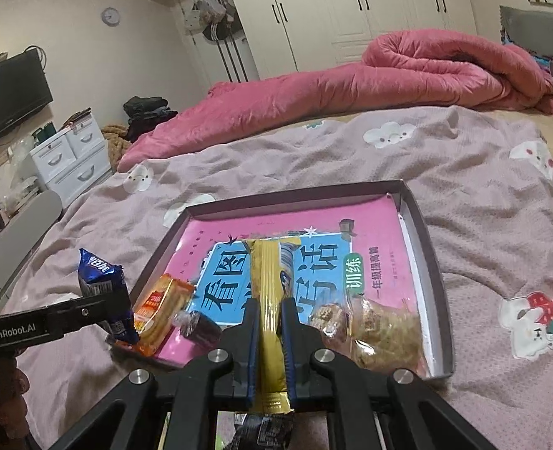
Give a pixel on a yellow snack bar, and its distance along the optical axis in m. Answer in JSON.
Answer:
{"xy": [269, 281], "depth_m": 0.125}

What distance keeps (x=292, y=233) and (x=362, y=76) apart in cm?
56.1

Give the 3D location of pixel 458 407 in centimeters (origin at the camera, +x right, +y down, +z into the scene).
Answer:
(12.4, 11.9, 10.5)

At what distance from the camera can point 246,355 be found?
0.078 metres

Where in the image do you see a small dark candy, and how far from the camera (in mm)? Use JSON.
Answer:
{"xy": [198, 323], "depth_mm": 190}

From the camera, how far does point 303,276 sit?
24.2 centimetres

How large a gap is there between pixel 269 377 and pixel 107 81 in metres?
2.531

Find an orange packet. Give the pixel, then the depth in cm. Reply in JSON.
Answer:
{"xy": [160, 311], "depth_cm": 22.4}

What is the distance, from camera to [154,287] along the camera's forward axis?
0.255m

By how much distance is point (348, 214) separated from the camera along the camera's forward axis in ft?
0.960

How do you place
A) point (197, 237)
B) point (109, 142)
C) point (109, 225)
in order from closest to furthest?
point (197, 237), point (109, 225), point (109, 142)

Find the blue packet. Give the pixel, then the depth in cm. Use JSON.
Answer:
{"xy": [102, 277], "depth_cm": 15.0}

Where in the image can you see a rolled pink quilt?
(421,68)

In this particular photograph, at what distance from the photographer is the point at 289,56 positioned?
2140mm

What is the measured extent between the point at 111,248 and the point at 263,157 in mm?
316

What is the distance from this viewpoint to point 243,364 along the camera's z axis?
0.244 feet

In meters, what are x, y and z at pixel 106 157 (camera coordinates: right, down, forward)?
(-1.101, -0.458, 1.368)

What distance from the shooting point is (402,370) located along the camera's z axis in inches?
2.57

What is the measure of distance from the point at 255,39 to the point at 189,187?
239.9 centimetres

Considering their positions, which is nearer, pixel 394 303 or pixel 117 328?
pixel 117 328

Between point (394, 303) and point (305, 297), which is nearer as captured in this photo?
point (394, 303)

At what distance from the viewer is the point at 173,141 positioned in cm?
67.5

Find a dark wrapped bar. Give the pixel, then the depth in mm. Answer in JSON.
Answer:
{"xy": [262, 444], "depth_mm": 121}
